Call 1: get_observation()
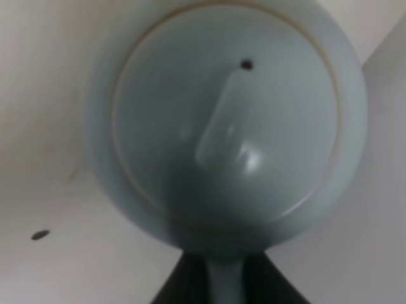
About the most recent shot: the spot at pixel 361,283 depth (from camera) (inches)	13.3
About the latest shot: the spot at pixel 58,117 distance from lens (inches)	7.2
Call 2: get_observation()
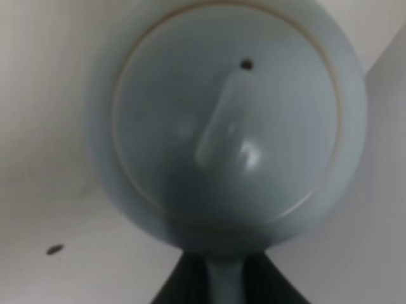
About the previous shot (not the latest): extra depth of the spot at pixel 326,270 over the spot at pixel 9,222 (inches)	5.3
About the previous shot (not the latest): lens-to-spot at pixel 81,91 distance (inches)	7.1
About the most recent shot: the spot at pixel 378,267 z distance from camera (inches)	13.2
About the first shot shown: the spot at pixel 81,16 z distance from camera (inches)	6.1
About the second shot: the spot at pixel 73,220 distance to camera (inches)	9.0
